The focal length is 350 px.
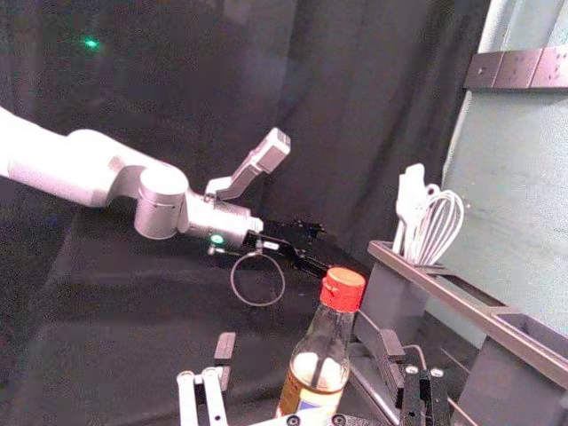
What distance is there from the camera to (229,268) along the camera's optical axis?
61.5 cm

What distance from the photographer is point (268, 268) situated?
0.645 metres

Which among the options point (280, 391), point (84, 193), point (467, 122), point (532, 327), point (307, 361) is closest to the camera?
point (307, 361)

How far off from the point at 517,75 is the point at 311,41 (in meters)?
0.482

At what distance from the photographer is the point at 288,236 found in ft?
1.627

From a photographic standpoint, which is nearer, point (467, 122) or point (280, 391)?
point (280, 391)

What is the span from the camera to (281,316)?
505mm

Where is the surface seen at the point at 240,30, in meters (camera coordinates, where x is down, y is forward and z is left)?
(-0.405, 0.767, 0.095)

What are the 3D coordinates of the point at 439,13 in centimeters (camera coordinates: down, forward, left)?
(-50.1, 86.5, -39.1)

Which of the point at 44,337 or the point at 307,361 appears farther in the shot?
the point at 44,337

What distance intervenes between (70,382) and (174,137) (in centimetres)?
60.2

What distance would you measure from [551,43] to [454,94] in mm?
214

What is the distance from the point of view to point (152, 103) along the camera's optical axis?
0.774 metres

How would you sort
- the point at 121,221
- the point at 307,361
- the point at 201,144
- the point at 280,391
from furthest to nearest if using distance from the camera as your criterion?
the point at 201,144 → the point at 121,221 → the point at 280,391 → the point at 307,361

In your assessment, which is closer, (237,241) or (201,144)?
(237,241)

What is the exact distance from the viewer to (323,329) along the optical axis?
261 mm

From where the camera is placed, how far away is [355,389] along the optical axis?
0.395 meters

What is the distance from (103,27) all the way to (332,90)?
0.525 metres

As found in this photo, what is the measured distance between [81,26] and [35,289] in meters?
0.545

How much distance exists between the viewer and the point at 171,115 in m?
0.794

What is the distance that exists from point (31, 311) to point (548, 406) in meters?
0.494

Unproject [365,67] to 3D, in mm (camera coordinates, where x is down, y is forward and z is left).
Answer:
(-369, 877, -206)

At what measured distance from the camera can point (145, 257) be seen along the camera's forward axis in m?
0.580
